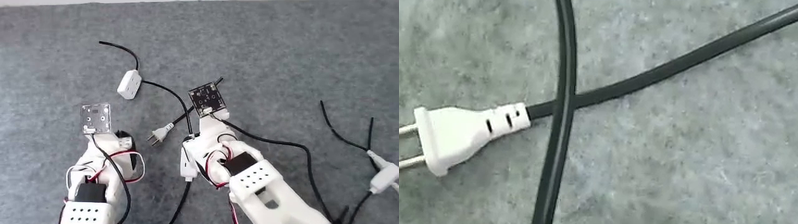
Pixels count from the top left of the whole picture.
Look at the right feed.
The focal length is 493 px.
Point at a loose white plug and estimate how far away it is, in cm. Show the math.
Pixel: (458, 132)
Endpoints: (455, 106), (457, 164)
Size in pixels = √((457 - 455)² + (164 - 106)²) = 58 px
Actual size ≈ 2.3 cm
Depth = focal length × actual size / size in pixels = 493 × 2.3 / 58 = 19.5 cm
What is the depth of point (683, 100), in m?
0.201
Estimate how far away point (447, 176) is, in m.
0.201
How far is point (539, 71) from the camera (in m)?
0.213
